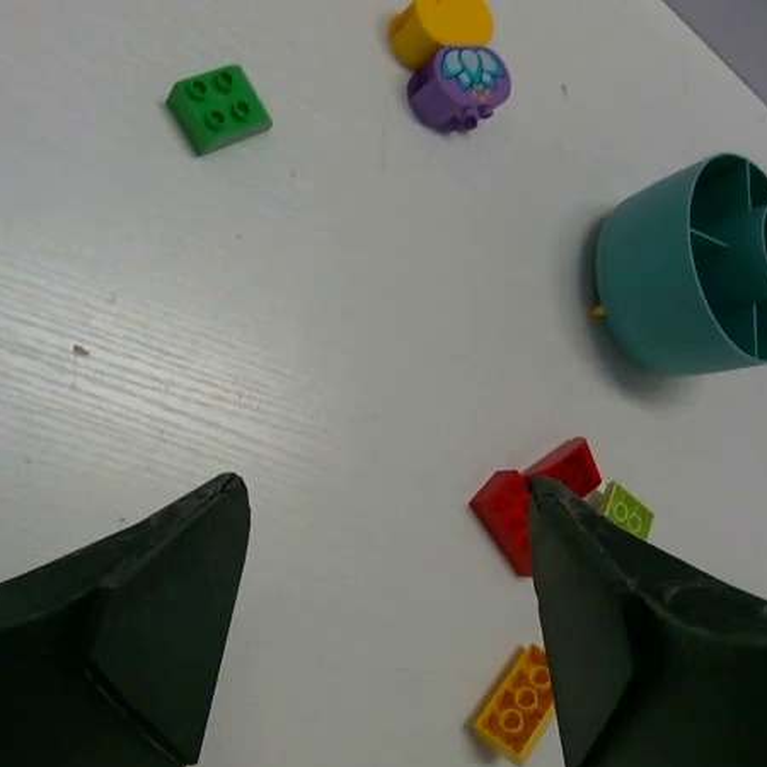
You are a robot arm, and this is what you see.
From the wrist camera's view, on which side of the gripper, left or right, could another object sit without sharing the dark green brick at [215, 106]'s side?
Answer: right
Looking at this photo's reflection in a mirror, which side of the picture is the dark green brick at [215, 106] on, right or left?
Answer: right
